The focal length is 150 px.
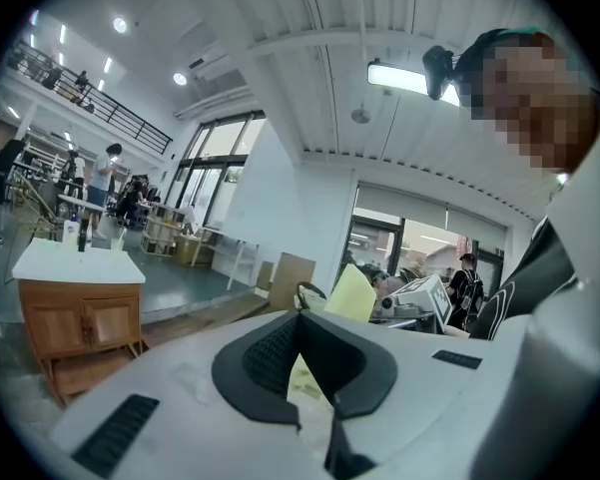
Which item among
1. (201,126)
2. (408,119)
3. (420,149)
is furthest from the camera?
(201,126)

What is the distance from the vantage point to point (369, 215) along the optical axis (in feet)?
8.019

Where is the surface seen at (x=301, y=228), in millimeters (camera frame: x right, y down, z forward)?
(34, -198, 2477)

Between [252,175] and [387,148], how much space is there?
249.5 cm

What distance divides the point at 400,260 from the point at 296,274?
180.0 centimetres

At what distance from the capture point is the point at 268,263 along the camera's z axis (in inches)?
98.40

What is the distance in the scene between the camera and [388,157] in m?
2.032

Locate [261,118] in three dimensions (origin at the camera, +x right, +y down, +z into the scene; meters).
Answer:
(-1.088, -3.472, 3.500)

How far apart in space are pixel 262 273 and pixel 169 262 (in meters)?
1.551

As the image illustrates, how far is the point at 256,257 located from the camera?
258.2cm

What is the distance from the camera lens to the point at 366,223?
8.010 ft

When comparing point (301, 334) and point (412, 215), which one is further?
point (412, 215)

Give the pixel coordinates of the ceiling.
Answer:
[312,72]

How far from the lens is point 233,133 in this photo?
144.19 inches

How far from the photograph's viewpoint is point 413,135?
1.408 m

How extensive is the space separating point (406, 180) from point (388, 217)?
0.692 meters

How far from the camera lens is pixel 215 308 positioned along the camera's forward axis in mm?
1467

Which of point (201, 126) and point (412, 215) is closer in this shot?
point (412, 215)
